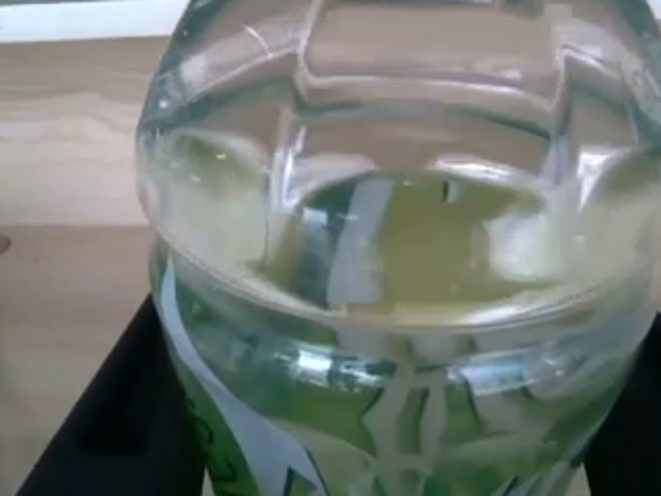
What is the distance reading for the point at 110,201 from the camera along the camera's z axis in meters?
0.510

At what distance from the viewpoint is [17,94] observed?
1.561ft

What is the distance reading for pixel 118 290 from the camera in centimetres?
43.3

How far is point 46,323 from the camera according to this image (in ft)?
1.327

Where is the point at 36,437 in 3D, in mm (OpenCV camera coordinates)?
(-141, 91, 319)

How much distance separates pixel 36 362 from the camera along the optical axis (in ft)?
1.214

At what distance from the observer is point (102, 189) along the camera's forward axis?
0.505 metres

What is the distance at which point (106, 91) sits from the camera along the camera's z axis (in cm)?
46.7

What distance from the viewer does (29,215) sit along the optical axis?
52.3 cm

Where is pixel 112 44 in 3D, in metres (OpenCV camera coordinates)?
(-0.144, -0.133, 0.448)
